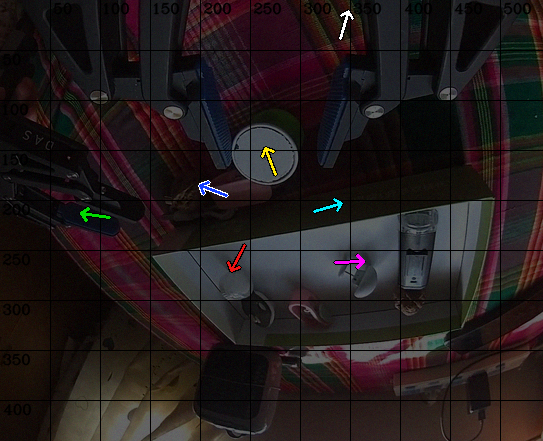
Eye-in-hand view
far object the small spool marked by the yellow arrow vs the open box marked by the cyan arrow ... The open box
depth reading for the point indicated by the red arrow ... 235 millimeters
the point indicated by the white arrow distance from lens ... 93 millimeters
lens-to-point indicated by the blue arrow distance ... 163 millimeters
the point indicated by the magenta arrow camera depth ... 190 millimeters
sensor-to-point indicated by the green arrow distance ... 169 millimeters
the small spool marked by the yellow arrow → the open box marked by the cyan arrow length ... 54 millimeters
